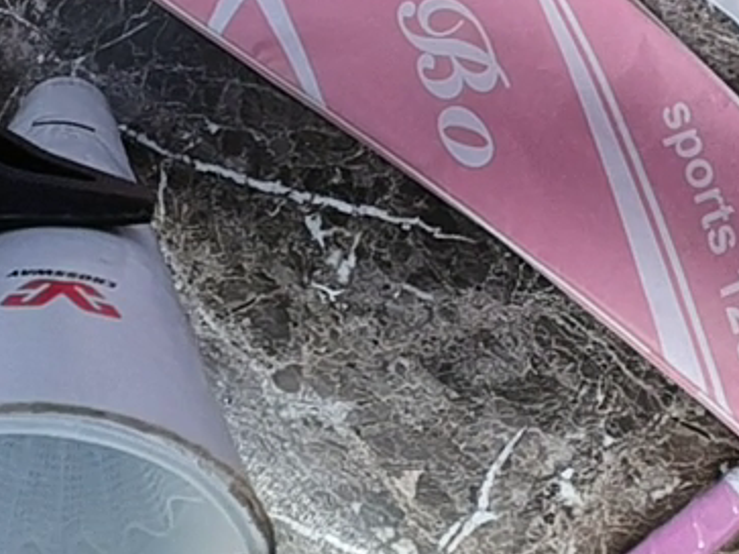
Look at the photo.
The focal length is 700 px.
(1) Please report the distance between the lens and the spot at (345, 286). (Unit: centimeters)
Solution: 36.8 cm
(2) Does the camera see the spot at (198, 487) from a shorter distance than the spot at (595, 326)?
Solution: yes
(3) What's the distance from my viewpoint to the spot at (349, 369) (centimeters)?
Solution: 36.0 cm
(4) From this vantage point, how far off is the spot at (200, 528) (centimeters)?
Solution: 9.7 cm
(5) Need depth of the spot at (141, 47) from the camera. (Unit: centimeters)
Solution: 43.9 cm
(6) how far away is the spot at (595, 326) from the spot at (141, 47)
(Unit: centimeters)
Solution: 33.8 cm
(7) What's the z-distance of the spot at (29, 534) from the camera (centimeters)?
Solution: 9.8 cm
